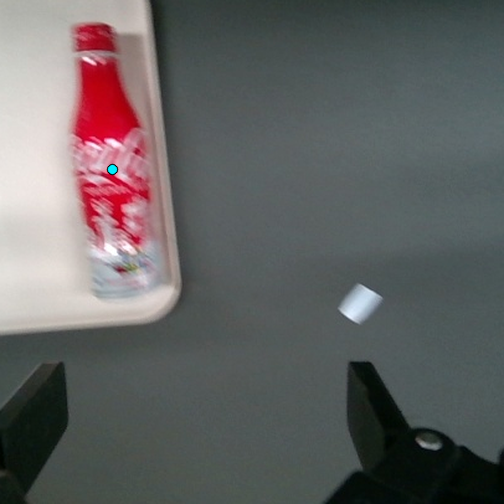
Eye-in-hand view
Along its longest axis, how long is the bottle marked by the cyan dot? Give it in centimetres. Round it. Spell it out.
nineteen centimetres
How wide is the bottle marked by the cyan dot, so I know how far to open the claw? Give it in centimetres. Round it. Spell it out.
five centimetres
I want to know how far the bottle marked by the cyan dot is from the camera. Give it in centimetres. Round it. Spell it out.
thirty-three centimetres
